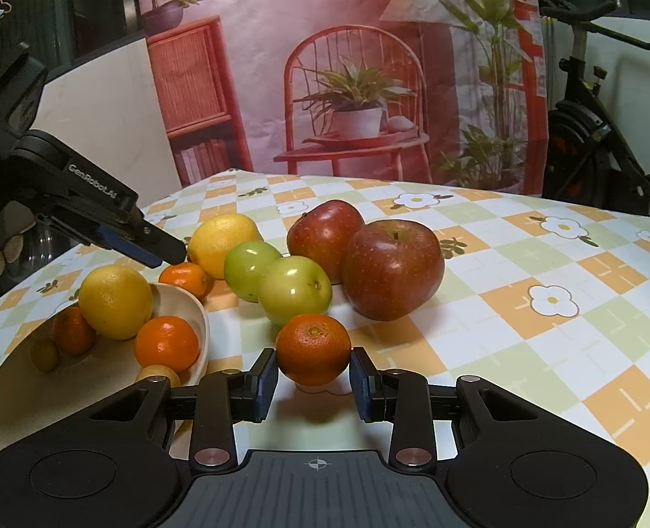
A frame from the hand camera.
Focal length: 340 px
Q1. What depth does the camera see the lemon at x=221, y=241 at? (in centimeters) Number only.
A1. 26.5

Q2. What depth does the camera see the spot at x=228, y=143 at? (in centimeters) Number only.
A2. 85.9

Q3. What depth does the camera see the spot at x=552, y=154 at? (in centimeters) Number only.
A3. 105.2

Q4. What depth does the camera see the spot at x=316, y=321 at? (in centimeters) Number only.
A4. 14.1

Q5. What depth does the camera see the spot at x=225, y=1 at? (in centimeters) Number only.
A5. 66.9

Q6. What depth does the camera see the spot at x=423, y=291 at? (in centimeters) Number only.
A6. 19.4

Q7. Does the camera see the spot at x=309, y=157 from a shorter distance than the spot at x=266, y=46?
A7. No.

